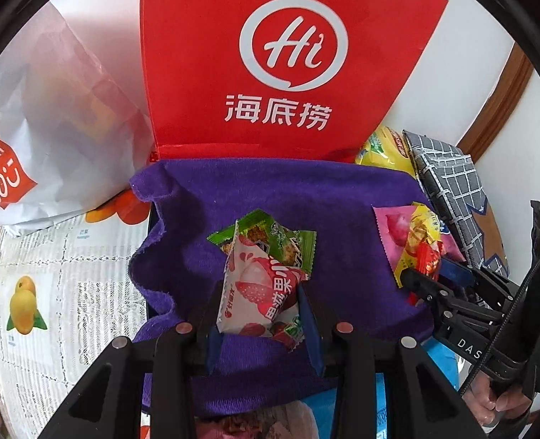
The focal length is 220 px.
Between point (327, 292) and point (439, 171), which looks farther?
point (439, 171)

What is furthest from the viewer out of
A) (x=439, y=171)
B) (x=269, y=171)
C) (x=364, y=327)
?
(x=439, y=171)

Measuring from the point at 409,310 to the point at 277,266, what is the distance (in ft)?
0.61

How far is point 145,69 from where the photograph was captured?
11.4 cm

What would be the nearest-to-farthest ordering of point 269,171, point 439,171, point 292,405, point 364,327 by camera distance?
point 292,405, point 364,327, point 269,171, point 439,171

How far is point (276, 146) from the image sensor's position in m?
0.21

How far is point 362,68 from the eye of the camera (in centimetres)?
14.1

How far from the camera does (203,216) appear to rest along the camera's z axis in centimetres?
20.0

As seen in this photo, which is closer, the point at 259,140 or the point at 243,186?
the point at 259,140

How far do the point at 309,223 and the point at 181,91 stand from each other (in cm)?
17.2

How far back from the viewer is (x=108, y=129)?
142mm

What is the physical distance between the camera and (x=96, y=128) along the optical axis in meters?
0.13

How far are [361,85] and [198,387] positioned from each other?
0.27m

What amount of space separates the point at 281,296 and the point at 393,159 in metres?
0.28

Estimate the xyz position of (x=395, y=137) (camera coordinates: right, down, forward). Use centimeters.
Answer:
(20.6, -13.7, 30.2)

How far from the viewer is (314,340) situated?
7.3cm

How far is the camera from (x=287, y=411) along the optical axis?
123 millimetres

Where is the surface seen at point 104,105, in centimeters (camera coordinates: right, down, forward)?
(-14.1, -10.1, 13.0)

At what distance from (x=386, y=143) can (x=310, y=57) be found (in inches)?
8.08

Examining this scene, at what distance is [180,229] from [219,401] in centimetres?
13.5

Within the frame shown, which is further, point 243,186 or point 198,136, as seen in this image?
point 243,186

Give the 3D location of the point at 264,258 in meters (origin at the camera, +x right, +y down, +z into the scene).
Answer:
(-0.003, 0.021, 0.114)

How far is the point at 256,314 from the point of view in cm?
9.2
